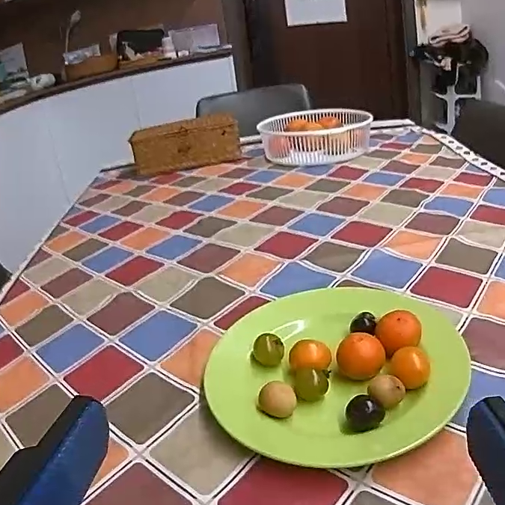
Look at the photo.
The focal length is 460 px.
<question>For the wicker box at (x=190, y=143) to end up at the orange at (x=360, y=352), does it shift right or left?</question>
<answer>right</answer>
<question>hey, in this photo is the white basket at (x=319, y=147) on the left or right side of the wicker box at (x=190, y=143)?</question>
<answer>right</answer>
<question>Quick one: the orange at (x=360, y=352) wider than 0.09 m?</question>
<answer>no</answer>
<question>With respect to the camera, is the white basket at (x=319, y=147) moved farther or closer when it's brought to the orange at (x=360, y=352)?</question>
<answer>closer</answer>
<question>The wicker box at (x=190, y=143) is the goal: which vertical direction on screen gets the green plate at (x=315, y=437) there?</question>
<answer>up</answer>
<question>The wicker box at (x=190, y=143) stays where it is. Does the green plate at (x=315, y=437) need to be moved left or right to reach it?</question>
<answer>left</answer>
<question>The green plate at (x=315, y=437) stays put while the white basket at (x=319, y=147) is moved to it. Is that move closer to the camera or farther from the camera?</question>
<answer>closer</answer>
